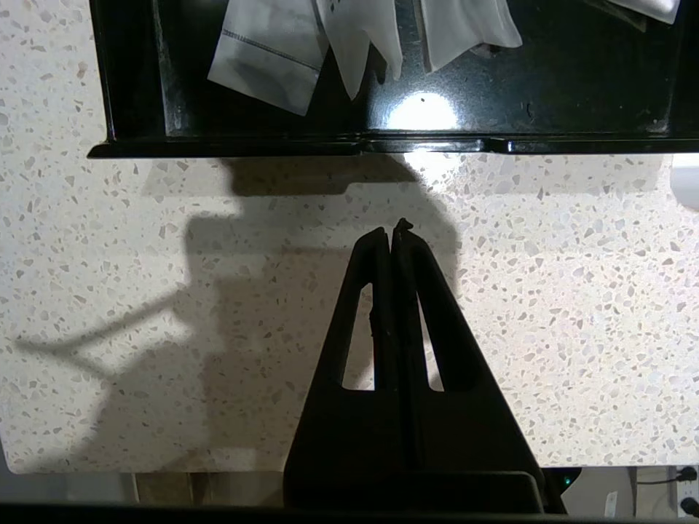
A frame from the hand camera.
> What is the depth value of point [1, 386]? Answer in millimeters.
about 230 millimeters
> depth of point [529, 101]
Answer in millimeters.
about 188 millimeters
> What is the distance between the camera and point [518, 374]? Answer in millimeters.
about 225 millimeters
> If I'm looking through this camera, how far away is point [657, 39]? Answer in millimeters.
about 179 millimeters
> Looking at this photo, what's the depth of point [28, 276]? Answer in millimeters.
about 216 millimeters
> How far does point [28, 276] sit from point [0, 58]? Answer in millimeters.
about 93 millimeters
